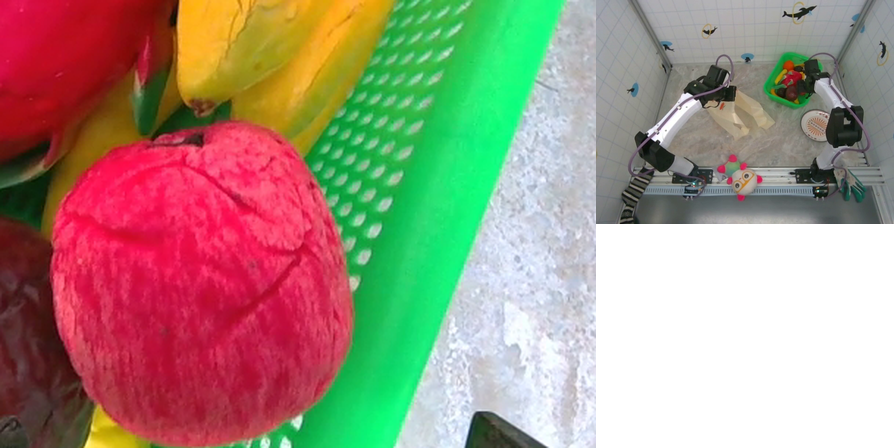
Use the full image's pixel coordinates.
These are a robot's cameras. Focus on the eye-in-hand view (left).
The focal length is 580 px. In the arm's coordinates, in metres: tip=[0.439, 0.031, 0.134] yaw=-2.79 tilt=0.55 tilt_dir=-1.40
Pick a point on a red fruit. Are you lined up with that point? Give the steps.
Red fruit: at (202, 281)
Where the gripper would land: (240, 428)
Offset right in the picture ≈ -0.007 m
Offset up in the picture ≈ 0.027 m
Picture right, in the arm's axes = (cos(yaw), sin(yaw)) = (cos(-2.79), sin(-2.79)) = (-0.939, -0.344)
Picture up, in the arm's axes = (-sin(yaw), cos(yaw)) = (0.344, -0.939)
Move = offset right × picture right + offset up × picture up = -0.007 × (-0.939, -0.344) + 0.027 × (0.344, -0.939) = (0.016, -0.023) m
Goal = tip + move = (0.439, 0.031) + (0.016, -0.023) = (0.455, 0.008) m
Length of the move = √(0.016² + (-0.023)²) = 0.028 m
Lined up (within 0.02 m)? 0.028 ≥ 0.02, so no
